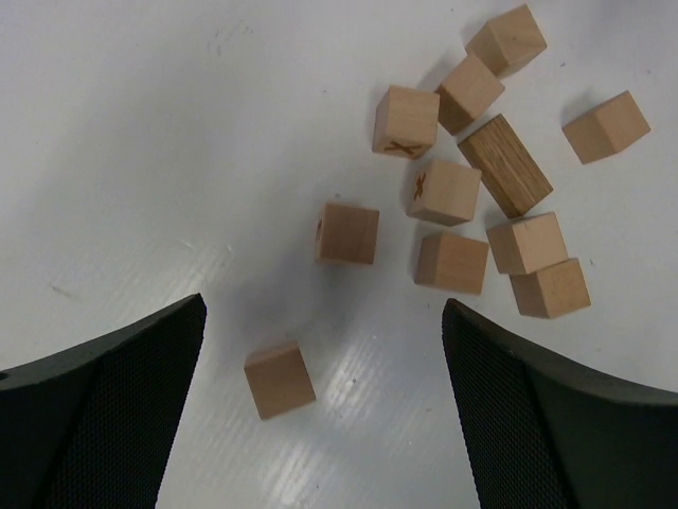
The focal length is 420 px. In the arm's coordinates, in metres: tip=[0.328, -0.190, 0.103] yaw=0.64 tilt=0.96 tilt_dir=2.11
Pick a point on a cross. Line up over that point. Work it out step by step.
Cross: pixel (394, 145)
Spot straight below the gripper: (304, 298)
Gap right in the image: about 0.049 m
Gap up in the image: about 0.089 m
Image right, in the arm's axes = (cos(yaw), sin(yaw)) = (cos(0.64), sin(0.64)) = (0.802, 0.597)
Image up, in the arm's axes = (-sin(yaw), cos(yaw)) = (-0.597, 0.802)
Move = gap right * image right + gap up * image up = 0.049 * (0.802, 0.597) + 0.089 * (-0.597, 0.802) = (-0.014, 0.101) m
New position = tip + move = (0.328, -0.190) + (-0.014, 0.101) = (0.314, -0.089) m
Length of the move = sqrt((-0.014)^2 + 0.101^2) = 0.102 m
Lined up before moving (within 0.02 m)? 0.102 >= 0.02, so no
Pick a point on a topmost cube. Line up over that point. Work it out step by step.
Topmost cube: pixel (510, 41)
Spot straight below the gripper: (304, 298)
Gap right in the image: about 0.116 m
Gap up in the image: about 0.153 m
Image right, in the arm's axes = (cos(yaw), sin(yaw)) = (cos(0.64), sin(0.64)) = (0.802, 0.597)
Image up, in the arm's axes = (-sin(yaw), cos(yaw)) = (-0.597, 0.802)
Move = gap right * image right + gap up * image up = 0.116 * (0.802, 0.597) + 0.153 * (-0.597, 0.802) = (0.002, 0.192) m
New position = tip + move = (0.328, -0.190) + (0.002, 0.192) = (0.330, 0.002) m
Length of the move = sqrt(0.002^2 + 0.192^2) = 0.192 m
Lined up before moving (within 0.02 m)? 0.192 >= 0.02, so no
